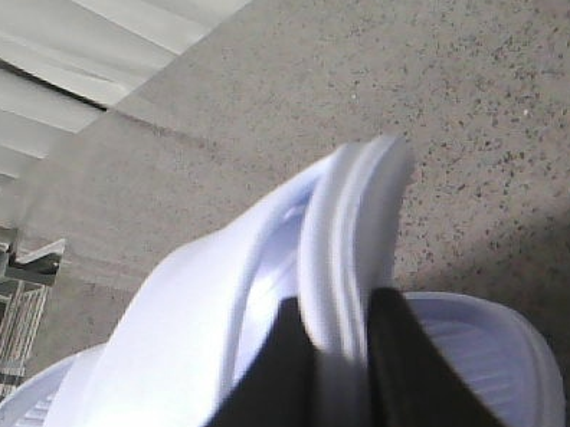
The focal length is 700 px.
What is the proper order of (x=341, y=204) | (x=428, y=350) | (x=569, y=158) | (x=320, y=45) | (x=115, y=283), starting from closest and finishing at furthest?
(x=428, y=350), (x=341, y=204), (x=569, y=158), (x=320, y=45), (x=115, y=283)

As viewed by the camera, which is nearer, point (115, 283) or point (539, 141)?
point (539, 141)

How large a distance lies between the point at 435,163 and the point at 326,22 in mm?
198

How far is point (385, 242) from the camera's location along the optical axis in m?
0.114

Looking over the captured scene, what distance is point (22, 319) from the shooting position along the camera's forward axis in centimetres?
94.6

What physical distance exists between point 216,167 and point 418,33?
0.785 ft

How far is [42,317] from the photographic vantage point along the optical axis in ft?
2.860

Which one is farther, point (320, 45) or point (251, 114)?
point (251, 114)

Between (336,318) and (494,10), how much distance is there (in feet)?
0.989

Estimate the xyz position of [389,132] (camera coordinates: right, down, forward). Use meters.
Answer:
(0.061, -0.047, 0.404)

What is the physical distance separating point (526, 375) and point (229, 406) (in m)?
0.134

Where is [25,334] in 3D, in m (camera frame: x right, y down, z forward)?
(-0.315, 0.145, 0.909)

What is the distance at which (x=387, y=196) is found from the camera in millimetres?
121

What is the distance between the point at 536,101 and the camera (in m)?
0.315

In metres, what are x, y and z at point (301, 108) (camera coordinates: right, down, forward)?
(0.012, -0.076, 0.503)

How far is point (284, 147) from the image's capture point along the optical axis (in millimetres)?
507

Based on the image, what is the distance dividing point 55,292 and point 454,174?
2.091 ft

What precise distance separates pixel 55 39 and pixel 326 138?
437 millimetres

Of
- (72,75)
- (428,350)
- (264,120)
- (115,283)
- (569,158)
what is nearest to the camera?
(428,350)

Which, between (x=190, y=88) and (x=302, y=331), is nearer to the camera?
(x=302, y=331)

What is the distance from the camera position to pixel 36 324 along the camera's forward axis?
0.886 metres

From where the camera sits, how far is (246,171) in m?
0.546

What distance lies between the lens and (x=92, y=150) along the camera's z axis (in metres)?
0.941
